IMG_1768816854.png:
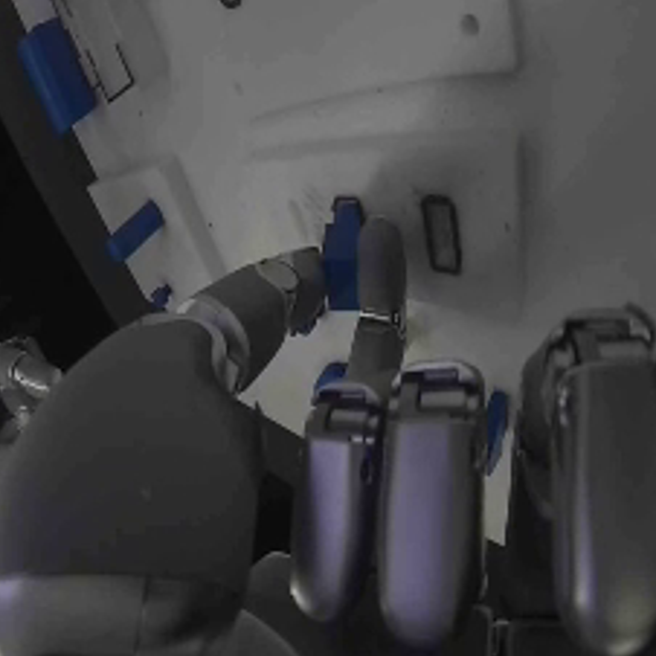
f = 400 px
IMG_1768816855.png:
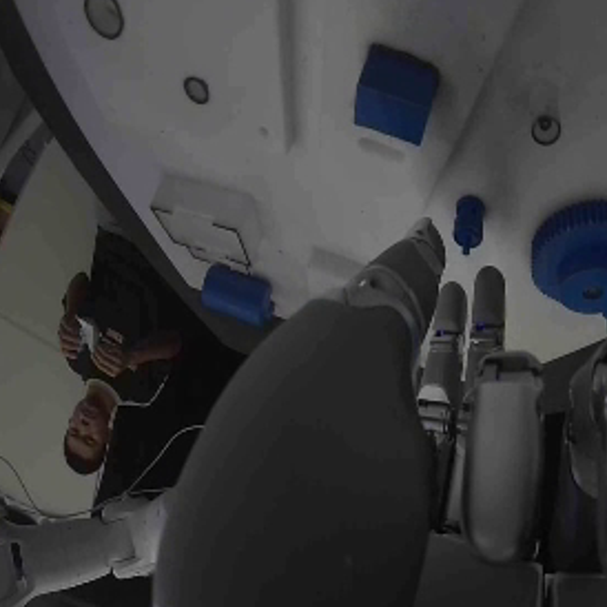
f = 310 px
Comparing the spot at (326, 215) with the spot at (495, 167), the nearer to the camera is the spot at (495, 167).
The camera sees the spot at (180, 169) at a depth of eighteen centimetres.
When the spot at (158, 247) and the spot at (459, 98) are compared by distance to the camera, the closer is the spot at (459, 98).
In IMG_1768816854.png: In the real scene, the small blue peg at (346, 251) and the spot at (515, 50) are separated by seven centimetres, point to point.
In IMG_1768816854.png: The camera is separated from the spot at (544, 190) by ten centimetres.
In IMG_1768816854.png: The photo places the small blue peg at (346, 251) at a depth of thirteen centimetres.
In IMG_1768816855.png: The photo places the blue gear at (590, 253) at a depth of nine centimetres.
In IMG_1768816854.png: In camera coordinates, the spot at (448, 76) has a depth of nine centimetres.
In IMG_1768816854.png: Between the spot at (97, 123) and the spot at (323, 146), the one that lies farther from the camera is the spot at (97, 123).
